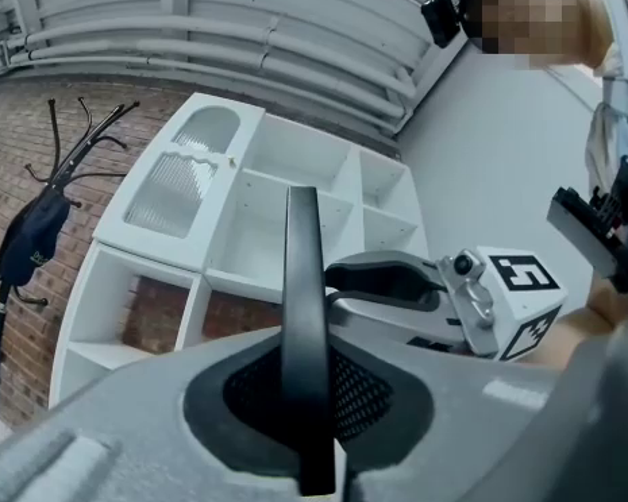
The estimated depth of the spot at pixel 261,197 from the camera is 0.658 m.
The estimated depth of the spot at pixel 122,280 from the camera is 0.467 m.
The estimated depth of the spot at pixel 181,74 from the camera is 0.982 m.
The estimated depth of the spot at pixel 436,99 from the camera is 1.037 m.
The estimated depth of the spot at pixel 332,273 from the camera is 0.162 m.
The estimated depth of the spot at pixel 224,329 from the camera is 0.662 m.
